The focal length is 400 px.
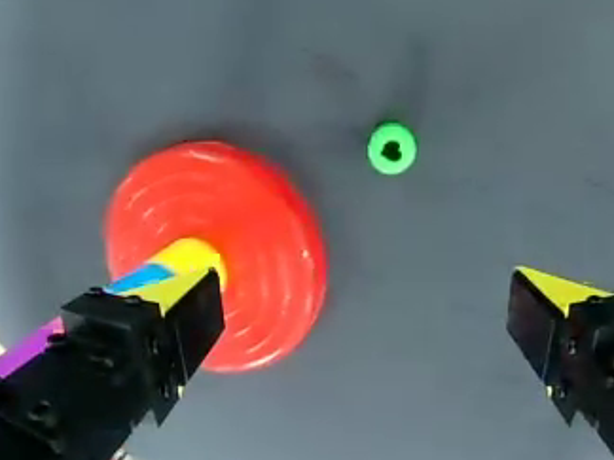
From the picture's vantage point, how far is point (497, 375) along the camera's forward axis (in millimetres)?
273

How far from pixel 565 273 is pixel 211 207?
247 mm

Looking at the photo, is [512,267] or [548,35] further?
[512,267]

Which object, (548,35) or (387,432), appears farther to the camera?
(387,432)

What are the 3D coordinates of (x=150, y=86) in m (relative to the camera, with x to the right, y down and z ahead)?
(-0.122, -0.101, 0.274)

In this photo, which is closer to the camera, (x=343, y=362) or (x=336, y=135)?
(x=336, y=135)

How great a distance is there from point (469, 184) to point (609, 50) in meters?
0.140

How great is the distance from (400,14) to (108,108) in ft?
0.775

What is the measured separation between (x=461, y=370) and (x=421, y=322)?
54 millimetres

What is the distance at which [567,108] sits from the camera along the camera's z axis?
0.697 feet

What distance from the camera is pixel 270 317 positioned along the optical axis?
0.888 feet

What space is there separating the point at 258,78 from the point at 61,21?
0.709 feet

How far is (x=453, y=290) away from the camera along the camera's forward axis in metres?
0.261

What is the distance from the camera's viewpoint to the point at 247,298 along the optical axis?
0.884ft

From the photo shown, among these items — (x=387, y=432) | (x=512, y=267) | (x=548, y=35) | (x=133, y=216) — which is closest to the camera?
(x=548, y=35)

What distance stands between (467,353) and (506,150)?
5.94 inches

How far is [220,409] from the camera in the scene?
337 millimetres

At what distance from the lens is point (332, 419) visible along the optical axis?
0.313 metres

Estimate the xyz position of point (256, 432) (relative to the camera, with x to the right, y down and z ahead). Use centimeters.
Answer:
(-5.3, 18.9, 33.6)

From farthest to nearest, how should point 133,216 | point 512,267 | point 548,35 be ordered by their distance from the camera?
point 133,216
point 512,267
point 548,35

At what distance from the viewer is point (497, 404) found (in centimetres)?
28.0

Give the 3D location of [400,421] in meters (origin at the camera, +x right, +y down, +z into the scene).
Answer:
(0.068, 0.163, 0.300)

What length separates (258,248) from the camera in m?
0.258
